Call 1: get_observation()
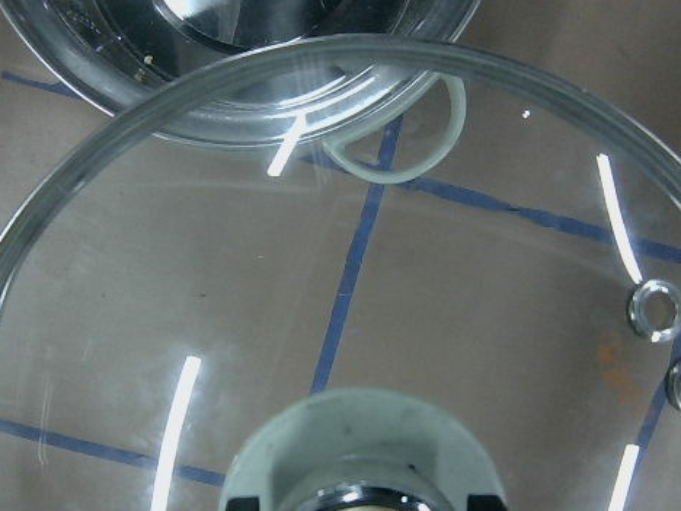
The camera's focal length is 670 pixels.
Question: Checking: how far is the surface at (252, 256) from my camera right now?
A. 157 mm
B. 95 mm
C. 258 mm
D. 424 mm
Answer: D

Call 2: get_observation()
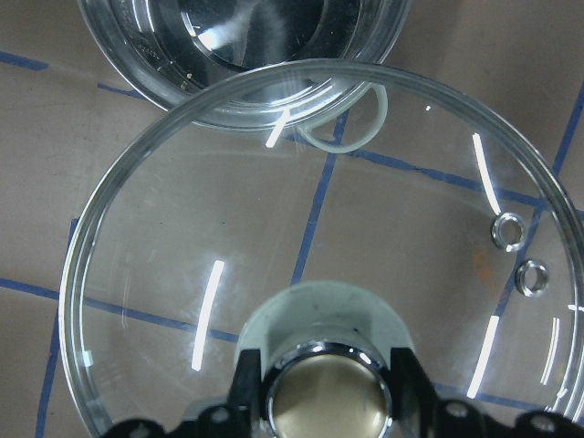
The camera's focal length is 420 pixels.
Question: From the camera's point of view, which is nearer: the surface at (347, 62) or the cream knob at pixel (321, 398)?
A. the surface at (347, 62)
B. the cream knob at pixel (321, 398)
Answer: B

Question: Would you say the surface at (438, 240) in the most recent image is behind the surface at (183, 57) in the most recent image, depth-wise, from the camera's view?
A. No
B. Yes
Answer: B

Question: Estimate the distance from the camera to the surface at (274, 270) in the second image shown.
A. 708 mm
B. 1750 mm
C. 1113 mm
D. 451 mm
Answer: D

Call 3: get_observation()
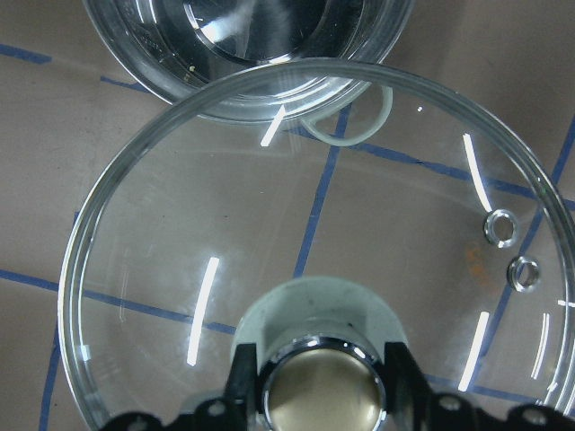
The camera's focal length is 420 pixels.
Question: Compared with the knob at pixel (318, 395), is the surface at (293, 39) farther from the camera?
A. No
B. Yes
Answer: B

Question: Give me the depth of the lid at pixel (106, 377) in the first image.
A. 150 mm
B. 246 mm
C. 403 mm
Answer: C

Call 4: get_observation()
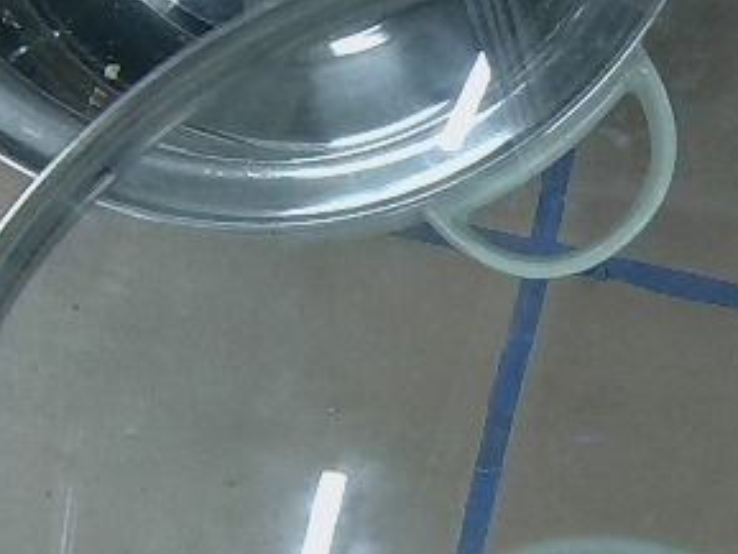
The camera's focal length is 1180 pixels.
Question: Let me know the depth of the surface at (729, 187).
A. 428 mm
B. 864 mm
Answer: A

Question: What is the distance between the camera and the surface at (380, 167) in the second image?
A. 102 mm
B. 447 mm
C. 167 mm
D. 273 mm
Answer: B

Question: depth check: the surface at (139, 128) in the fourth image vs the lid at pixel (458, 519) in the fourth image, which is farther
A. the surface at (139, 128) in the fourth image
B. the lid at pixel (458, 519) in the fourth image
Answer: B

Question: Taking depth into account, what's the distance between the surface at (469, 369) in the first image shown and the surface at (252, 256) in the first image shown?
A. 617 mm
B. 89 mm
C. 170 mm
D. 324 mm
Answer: C

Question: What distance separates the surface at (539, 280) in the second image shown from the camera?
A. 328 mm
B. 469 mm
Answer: B

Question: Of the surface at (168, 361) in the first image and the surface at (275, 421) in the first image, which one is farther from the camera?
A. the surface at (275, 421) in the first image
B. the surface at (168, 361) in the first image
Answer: B

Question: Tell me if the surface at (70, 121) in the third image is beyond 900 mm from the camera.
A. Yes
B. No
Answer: B

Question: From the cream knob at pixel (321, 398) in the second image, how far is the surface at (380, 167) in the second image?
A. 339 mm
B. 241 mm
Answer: A

